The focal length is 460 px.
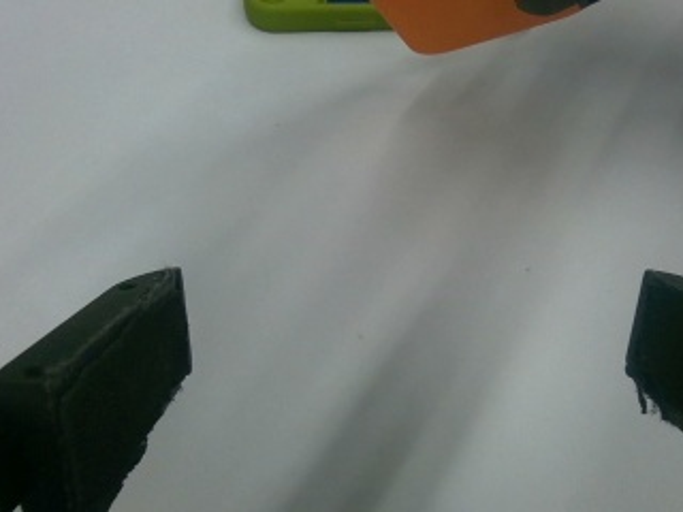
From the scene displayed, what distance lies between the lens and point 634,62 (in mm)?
230

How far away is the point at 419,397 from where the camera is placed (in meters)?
0.164

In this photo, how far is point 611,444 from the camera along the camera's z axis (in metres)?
0.157

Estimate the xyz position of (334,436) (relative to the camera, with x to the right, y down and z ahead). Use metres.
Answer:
(-0.002, 0.062, 0.159)

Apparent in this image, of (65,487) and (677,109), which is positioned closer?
(65,487)

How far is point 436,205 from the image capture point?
7.69 inches

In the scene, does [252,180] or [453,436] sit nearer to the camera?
[453,436]

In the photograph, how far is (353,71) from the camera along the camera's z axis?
226mm

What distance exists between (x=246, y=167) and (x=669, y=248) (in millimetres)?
184

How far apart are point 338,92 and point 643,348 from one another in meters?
0.176

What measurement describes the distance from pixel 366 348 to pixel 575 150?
0.134 meters

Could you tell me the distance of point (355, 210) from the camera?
19.4 cm

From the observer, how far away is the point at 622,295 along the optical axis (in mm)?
179

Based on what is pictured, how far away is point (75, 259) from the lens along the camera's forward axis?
187mm

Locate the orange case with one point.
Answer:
(459, 18)

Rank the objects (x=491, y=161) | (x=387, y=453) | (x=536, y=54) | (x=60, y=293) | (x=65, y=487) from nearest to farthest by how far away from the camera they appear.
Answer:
(x=65, y=487) < (x=387, y=453) < (x=60, y=293) < (x=491, y=161) < (x=536, y=54)

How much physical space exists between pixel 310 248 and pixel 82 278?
0.290ft

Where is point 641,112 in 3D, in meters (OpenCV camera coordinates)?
(0.147, -0.070, 0.217)
